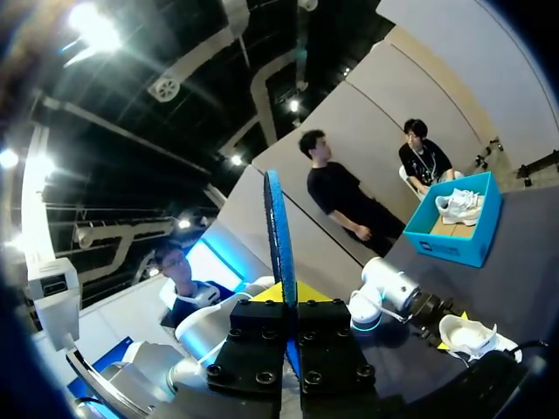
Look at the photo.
### How much more distant from the viewpoint is the surface at <351, 266> than the surface at <392, 317>? Reply in plain English.
The surface at <351, 266> is 1.14 meters farther back.

### How far does the camera sit from the surface at <286, 144>? Reply in plain English.
Around 1.78 meters.

### At what distance from the camera does the surface at <348, 269> appear? Reply in plain English.
Roughly 1.69 meters.

### Estimate the distance from the camera to the surface at <336, 294>. Reply in plain English.
Its depth is about 1.80 meters.

### How much distance separates the camera from the surface at <413, 165>? Reply in plain English.
That's 1.40 meters.

### I want to know how far the surface at <339, 94> is from the surface at <348, 269>. Reply in plain English.
They're about 1.87 meters apart.

### Work out how far the surface at <339, 94> is from the camera's viewpoint. Reply in plain English.
Roughly 1.69 meters.

